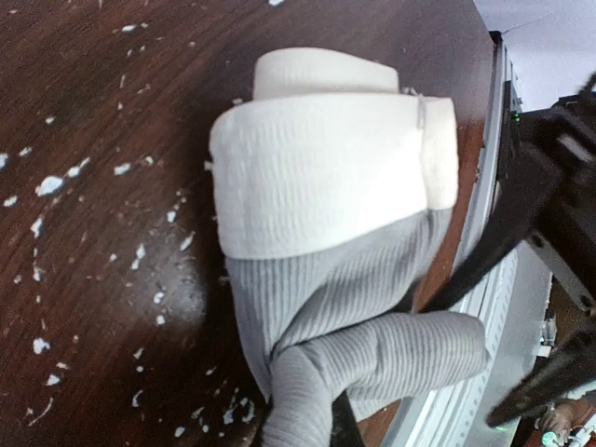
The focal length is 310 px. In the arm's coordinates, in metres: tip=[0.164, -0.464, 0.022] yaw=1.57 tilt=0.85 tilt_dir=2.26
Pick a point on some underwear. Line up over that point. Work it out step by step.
Underwear: at (340, 233)
Where the gripper would land: (286, 380)
Gap right in the image ~ -0.006 m, ignoring height (the point only appears right of the landing spot because of the viewpoint)
Gap up in the image ~ 0.051 m
Image right, in the arm's axes = (cos(yaw), sin(yaw)) = (cos(1.57), sin(1.57)) = (0.001, 1.000)
Image up, in the arm's axes = (-sin(yaw), cos(yaw)) = (-1.000, 0.001)
Move = gap right * image right + gap up * image up = -0.006 * (0.001, 1.000) + 0.051 * (-1.000, 0.001) = (-0.051, -0.006) m
New position = tip + move = (0.164, -0.464) + (-0.051, -0.006) = (0.113, -0.470) m
Distance to move = sqrt((-0.051)**2 + (-0.006)**2) = 0.051 m
Lined up to begin with (within 0.02 m)? 0.051 >= 0.02, so no
